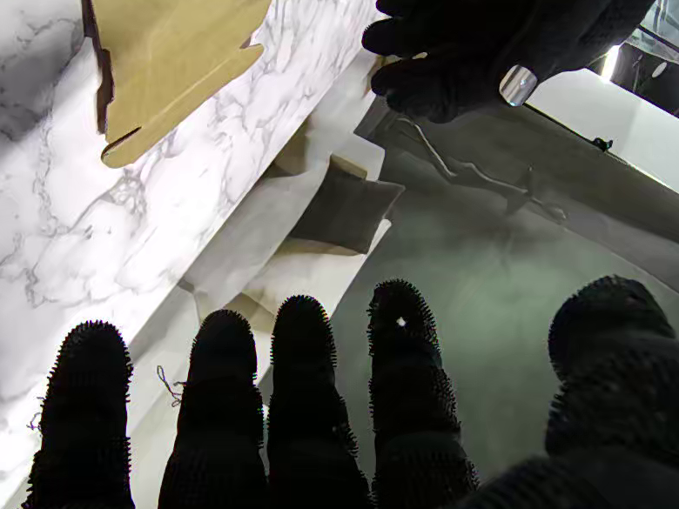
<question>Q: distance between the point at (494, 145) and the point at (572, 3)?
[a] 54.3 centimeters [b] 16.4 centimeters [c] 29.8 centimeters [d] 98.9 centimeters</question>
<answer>d</answer>
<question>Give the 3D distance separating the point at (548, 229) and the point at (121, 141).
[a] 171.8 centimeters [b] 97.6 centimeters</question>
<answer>b</answer>
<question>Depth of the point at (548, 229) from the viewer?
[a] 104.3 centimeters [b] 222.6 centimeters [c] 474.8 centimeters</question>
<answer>a</answer>
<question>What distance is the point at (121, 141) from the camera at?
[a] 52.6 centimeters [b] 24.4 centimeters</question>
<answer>b</answer>
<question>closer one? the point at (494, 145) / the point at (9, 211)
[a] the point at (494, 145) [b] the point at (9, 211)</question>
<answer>b</answer>
